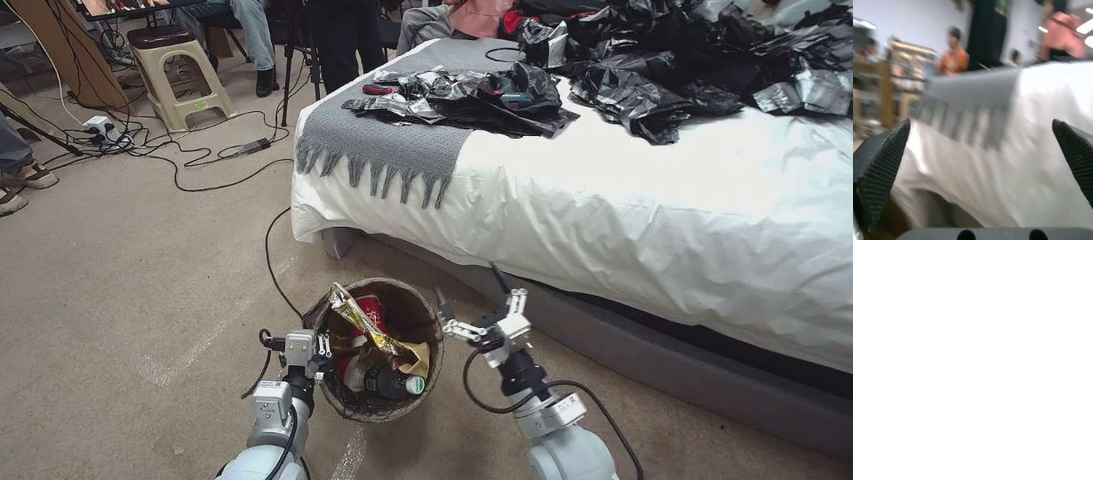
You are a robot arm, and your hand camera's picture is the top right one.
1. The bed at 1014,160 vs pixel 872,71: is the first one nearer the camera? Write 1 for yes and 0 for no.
1
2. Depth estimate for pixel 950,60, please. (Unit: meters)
1.824m.
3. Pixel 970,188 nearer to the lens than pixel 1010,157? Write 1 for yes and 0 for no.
0
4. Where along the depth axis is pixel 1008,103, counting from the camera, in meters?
Approximately 0.375m.
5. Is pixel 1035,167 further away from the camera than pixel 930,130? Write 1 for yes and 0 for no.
0
